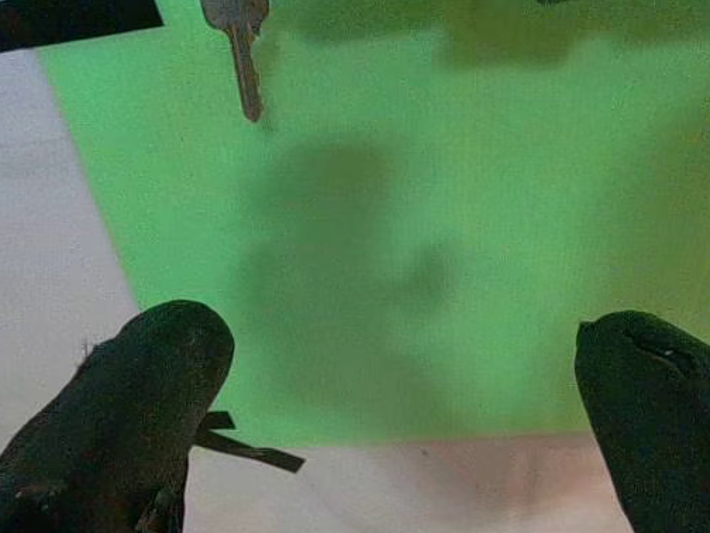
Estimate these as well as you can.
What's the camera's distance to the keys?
21.8 centimetres
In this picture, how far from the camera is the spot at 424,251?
27.6 centimetres
